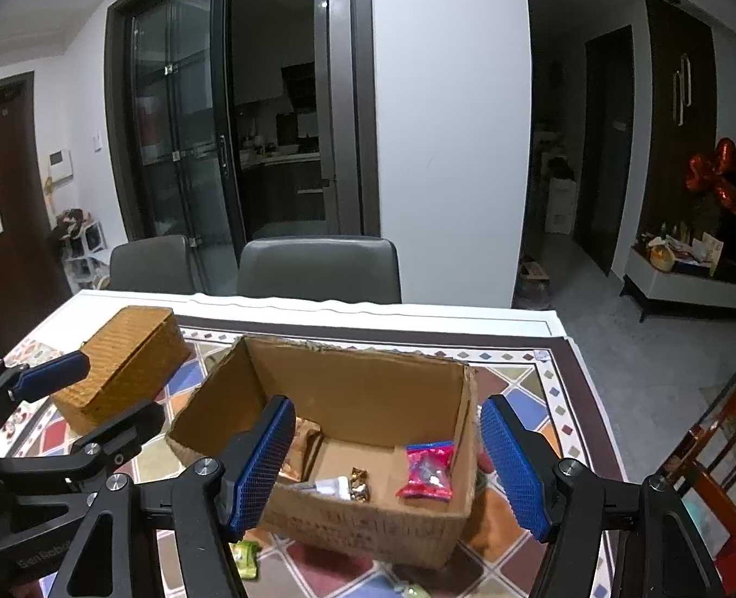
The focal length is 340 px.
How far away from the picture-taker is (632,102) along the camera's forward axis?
155.4 cm

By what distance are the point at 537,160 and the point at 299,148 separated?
8.328 ft

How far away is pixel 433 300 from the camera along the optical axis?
4.902 ft

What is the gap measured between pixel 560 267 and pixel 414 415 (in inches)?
101.49

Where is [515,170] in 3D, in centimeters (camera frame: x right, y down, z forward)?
(56.0, -50.0, 114.1)

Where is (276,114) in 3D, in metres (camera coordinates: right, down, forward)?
(-1.055, -2.088, 3.298)

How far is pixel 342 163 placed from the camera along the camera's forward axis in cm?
143.6

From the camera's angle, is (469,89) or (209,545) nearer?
(209,545)

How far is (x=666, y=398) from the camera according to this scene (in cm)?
111.4

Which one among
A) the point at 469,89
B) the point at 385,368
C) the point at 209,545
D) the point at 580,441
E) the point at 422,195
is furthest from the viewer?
the point at 422,195

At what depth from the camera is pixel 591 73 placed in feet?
6.681

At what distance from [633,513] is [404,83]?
1320 millimetres

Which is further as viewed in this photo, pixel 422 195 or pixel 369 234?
pixel 369 234

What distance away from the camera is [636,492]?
60 mm

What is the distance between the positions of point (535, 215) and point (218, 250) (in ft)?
9.772

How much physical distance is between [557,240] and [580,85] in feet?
5.497

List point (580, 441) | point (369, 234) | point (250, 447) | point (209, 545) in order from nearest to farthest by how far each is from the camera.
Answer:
point (209, 545), point (250, 447), point (580, 441), point (369, 234)

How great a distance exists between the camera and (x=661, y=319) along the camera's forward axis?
165.0cm

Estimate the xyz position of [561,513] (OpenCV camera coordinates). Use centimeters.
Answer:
(4.7, 5.3, 6.1)

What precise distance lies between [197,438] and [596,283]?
2.681m

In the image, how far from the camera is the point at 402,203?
130.1 cm

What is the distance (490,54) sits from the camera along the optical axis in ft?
3.048

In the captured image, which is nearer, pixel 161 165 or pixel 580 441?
pixel 580 441
